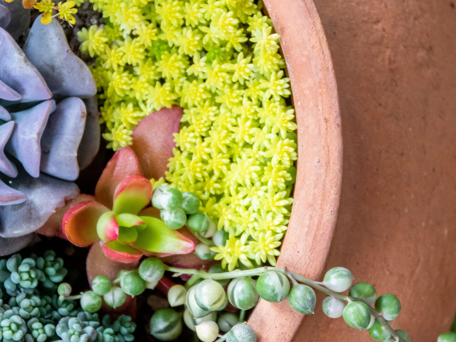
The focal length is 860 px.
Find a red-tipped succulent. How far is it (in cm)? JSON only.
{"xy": [123, 217], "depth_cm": 19.8}
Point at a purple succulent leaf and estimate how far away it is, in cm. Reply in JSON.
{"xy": [63, 139], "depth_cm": 20.4}
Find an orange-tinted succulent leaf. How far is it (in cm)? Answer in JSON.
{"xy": [156, 141], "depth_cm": 22.0}
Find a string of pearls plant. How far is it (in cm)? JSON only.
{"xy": [247, 295], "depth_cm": 18.9}
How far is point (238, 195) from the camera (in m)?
0.21
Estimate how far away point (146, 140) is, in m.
0.22
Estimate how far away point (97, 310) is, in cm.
21.7
